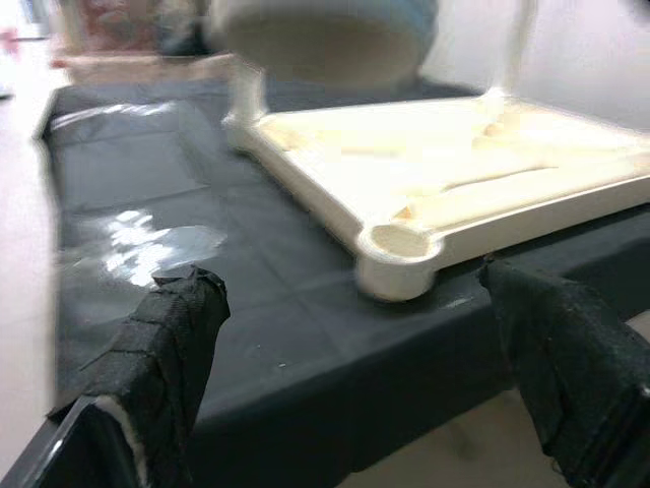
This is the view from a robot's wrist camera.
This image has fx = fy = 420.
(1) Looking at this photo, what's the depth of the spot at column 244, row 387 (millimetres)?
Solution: 204 millimetres
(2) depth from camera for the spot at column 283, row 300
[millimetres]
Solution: 259 millimetres
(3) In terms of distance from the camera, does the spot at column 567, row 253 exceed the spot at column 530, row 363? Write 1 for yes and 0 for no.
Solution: 1
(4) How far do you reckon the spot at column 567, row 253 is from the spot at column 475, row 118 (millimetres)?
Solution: 309 millimetres
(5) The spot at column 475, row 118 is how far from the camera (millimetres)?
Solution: 569 millimetres
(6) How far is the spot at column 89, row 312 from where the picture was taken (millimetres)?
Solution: 235 millimetres
